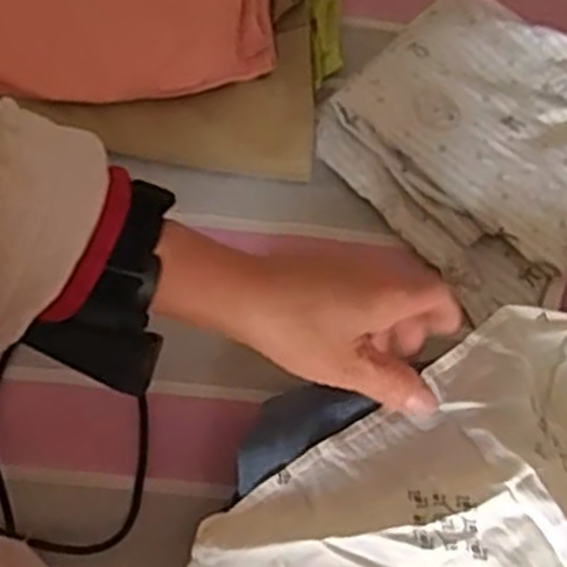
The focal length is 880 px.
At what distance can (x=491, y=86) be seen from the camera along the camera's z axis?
61.2cm

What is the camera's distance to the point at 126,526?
1.757ft

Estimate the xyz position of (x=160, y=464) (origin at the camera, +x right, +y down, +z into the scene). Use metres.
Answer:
(-0.079, 0.116, 0.556)

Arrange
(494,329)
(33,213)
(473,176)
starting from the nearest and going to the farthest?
(33,213), (494,329), (473,176)

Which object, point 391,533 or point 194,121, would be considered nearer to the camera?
point 391,533

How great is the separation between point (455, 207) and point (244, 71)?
0.574 feet

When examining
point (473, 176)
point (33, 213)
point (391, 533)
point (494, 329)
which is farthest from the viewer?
point (473, 176)

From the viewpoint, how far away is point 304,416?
489mm

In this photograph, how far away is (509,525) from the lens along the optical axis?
430mm

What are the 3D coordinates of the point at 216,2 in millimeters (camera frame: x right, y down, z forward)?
(-45, -187, 612)

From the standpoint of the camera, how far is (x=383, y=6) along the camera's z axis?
2.426 feet

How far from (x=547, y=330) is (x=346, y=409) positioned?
126 mm

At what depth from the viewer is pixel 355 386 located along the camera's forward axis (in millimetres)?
433

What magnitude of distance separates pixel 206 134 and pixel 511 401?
0.977 feet

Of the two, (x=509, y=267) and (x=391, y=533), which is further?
(x=509, y=267)

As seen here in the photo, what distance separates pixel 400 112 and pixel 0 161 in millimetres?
317

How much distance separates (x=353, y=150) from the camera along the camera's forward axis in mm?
630

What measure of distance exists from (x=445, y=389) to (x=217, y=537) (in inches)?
5.86

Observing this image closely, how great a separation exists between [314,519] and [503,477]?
0.102m

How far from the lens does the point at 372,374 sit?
17.04 inches

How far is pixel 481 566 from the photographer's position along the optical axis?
17.01 inches

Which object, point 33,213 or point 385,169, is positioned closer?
point 33,213

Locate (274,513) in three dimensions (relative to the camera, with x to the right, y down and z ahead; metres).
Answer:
(-0.005, 0.125, 0.471)
